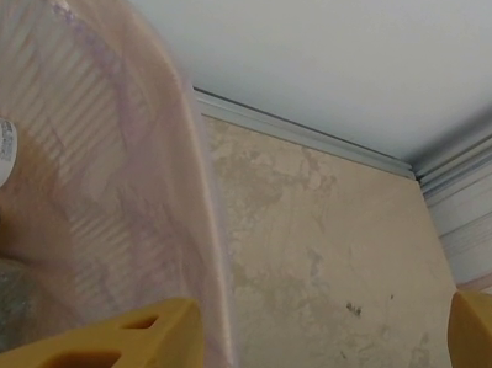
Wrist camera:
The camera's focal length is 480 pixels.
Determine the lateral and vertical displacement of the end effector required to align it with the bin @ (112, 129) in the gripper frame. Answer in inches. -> You'd move 3.9 in left and 1.0 in down.
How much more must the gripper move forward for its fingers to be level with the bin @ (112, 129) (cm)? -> 13.7 cm.
